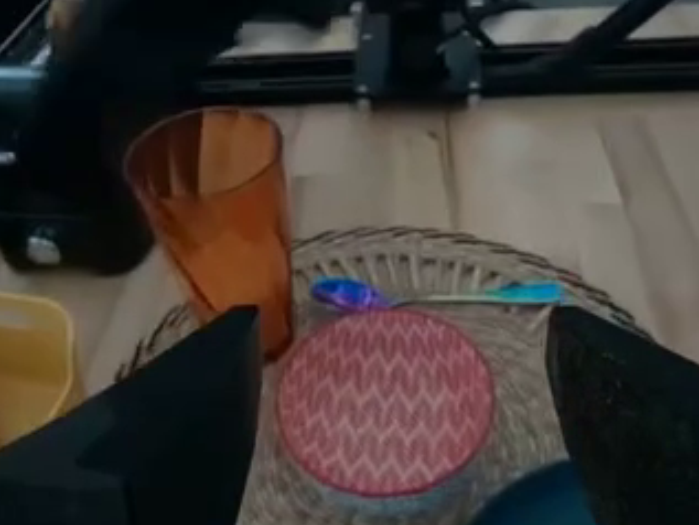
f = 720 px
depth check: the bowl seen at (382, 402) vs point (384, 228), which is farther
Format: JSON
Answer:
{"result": "point (384, 228)"}
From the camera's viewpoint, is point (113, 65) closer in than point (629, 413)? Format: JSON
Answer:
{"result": false}
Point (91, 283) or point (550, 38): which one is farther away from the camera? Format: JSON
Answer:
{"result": "point (550, 38)"}
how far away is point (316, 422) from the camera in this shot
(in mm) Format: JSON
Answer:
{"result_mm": 387}
